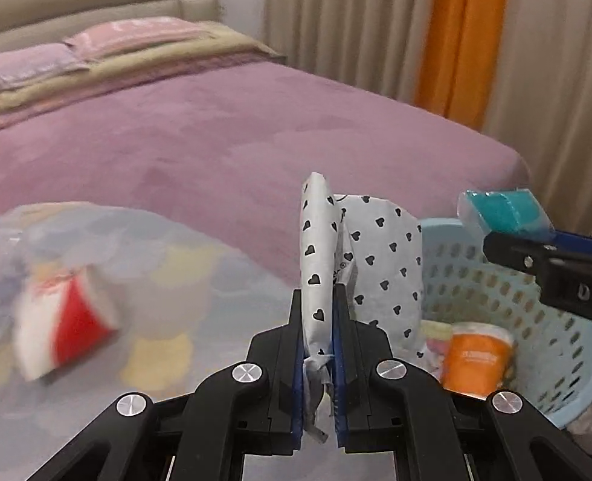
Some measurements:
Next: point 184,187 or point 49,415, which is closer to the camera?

Closer: point 49,415

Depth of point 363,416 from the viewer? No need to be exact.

Close to 7 centimetres.

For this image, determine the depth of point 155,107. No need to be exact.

About 115 centimetres.

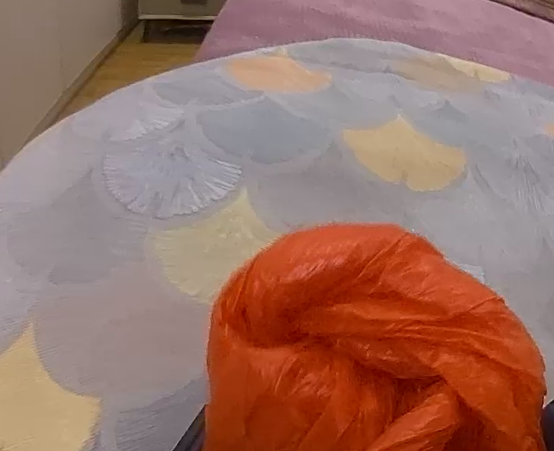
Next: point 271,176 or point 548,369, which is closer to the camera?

Closer: point 548,369

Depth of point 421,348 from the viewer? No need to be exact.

Close to 9 centimetres.

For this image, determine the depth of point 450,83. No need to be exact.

About 28 centimetres.

